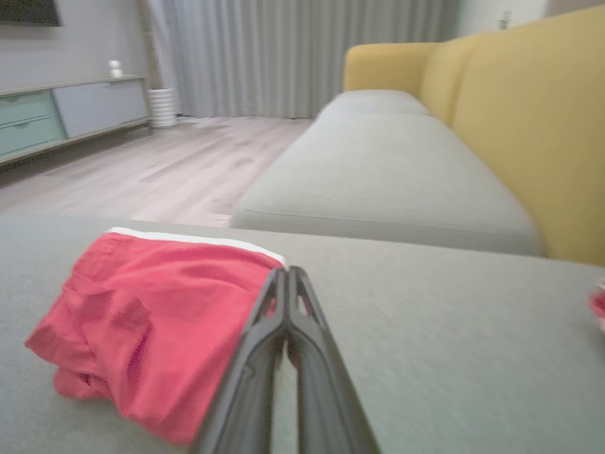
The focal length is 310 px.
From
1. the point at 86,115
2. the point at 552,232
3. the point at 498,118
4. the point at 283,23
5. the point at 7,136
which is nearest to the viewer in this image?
the point at 552,232

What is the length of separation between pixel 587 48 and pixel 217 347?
2.440ft

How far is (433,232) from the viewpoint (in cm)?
52.7

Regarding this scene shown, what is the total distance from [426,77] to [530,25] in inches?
57.73

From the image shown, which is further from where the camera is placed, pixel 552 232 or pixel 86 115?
pixel 86 115

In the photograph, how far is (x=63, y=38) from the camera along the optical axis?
227.5 cm

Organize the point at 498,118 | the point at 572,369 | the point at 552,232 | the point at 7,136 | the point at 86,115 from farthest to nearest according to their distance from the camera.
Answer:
the point at 86,115, the point at 7,136, the point at 498,118, the point at 552,232, the point at 572,369

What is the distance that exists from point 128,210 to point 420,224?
1.336 m

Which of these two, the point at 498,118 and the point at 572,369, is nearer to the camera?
the point at 572,369

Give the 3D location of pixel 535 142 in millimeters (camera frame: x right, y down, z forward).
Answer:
(469, -169, 658)

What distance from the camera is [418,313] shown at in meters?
0.270

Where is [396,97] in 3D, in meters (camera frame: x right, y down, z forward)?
(0.568, -0.789, 1.995)

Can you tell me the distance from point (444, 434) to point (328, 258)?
0.204 meters

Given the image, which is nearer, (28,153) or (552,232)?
(552,232)

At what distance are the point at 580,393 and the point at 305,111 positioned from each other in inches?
145.94

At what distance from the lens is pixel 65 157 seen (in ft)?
7.395

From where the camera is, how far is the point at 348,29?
10.579 feet

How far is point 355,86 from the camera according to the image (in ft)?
8.673

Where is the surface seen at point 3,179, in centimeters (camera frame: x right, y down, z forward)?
(-189.2, -30.9, 182.4)

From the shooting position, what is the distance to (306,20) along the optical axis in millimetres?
3246

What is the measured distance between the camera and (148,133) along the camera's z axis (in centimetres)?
300.5

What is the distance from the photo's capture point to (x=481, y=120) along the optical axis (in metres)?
1.029

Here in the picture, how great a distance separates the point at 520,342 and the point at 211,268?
9.81 inches
